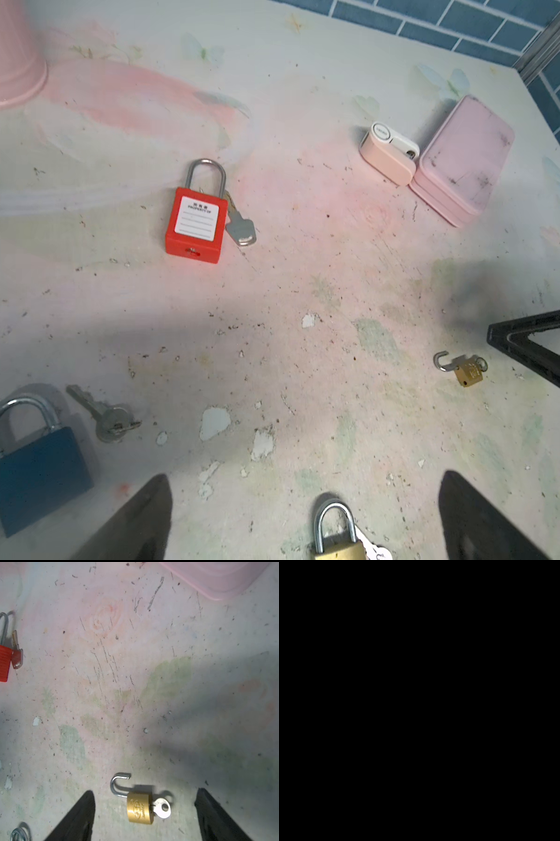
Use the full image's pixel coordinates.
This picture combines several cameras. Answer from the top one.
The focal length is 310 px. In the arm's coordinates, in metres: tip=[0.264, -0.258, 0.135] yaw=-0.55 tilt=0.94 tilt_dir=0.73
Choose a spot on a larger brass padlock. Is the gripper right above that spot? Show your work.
Larger brass padlock: at (334, 533)
Spot straight below the gripper: (228, 471)
Error right in the image: about 0.073 m
Error up in the image: about -0.035 m
Image right, in the arm's axes = (cos(yaw), sin(yaw)) = (cos(-0.55), sin(-0.55)) = (0.853, -0.523)
Image up, in the arm's axes = (-sin(yaw), cos(yaw)) = (0.523, 0.853)
Move = error right * image right + error up * image up = 0.073 * (0.853, -0.523) + (-0.035) * (0.523, 0.853) = (0.044, -0.068) m
Goal = tip + move = (0.264, -0.258) + (0.044, -0.068) = (0.308, -0.326) m
Distance to move = sqrt(0.044^2 + (-0.068)^2) = 0.081 m
Lined up (within 0.02 m)? 0.081 >= 0.02, so no
